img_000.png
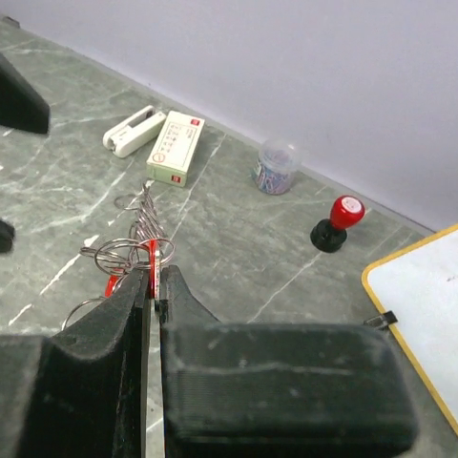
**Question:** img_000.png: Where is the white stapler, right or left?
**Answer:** Left.

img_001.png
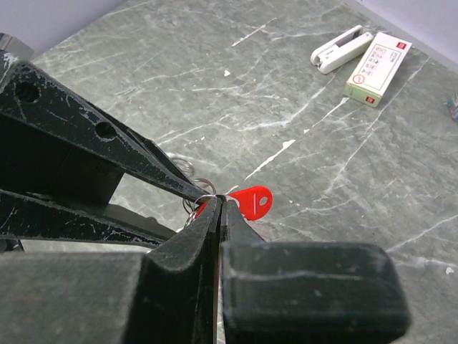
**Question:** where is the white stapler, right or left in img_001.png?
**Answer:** Right.

